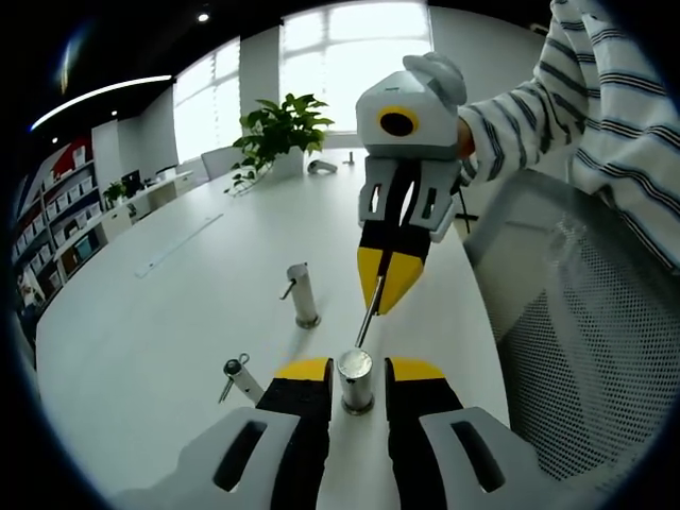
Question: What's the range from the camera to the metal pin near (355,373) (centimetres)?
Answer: Approximately 11.1 cm.

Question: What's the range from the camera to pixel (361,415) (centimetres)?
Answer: Approximately 14.3 cm.

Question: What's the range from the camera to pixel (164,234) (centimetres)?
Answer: Approximately 46.1 cm.

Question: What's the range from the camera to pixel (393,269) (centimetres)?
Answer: Approximately 15.4 cm.

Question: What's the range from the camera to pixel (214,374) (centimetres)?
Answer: Approximately 16.4 cm.

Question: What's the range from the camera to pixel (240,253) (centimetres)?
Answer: Approximately 34.9 cm.

